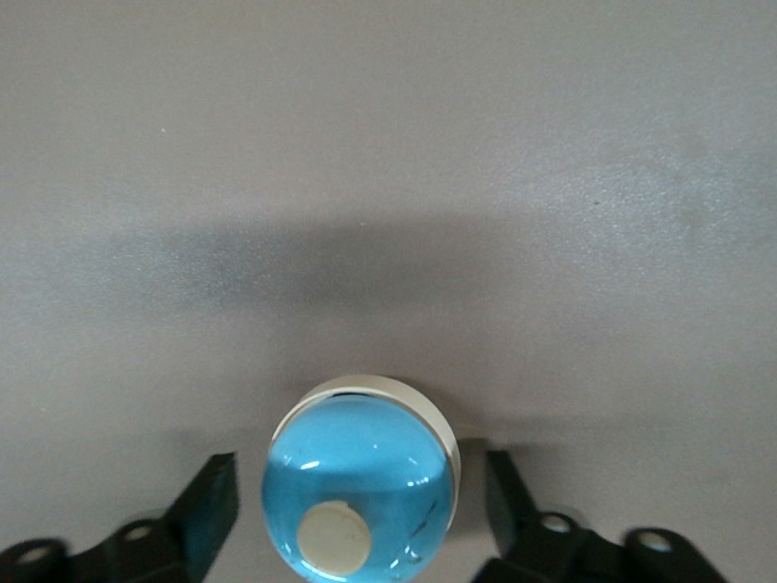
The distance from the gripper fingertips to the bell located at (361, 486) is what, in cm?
Around 3.8 centimeters, I'd say.
